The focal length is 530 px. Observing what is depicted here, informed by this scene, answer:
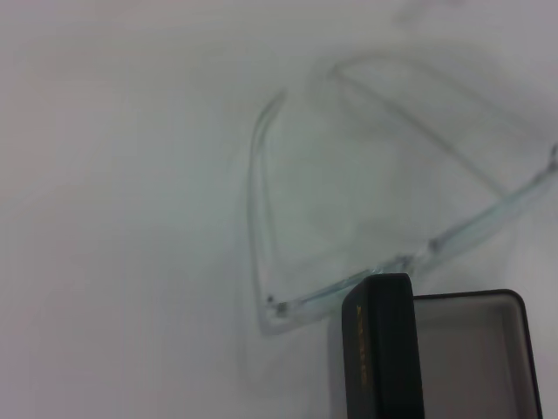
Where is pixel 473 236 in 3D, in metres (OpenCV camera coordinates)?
(0.122, 0.015, 0.324)

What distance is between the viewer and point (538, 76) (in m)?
0.336

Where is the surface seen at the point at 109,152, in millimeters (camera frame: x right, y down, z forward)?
(-110, -40, 359)

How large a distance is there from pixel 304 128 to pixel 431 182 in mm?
88

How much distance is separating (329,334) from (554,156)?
179 mm

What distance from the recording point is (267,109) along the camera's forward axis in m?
0.358

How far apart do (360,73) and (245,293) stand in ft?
0.535

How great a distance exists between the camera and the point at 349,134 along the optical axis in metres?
0.348

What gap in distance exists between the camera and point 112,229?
34.2 centimetres

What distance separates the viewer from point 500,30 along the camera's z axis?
0.344 metres

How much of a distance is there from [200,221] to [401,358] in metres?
0.154

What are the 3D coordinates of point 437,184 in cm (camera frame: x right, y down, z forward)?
(10.3, -1.7, 33.5)

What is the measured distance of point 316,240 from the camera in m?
0.331

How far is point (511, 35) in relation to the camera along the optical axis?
34.2 centimetres

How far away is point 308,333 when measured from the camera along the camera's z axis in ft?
1.028

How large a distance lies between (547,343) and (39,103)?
0.358m

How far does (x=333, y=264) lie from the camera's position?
32.5cm

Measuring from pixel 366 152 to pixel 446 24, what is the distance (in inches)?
3.88
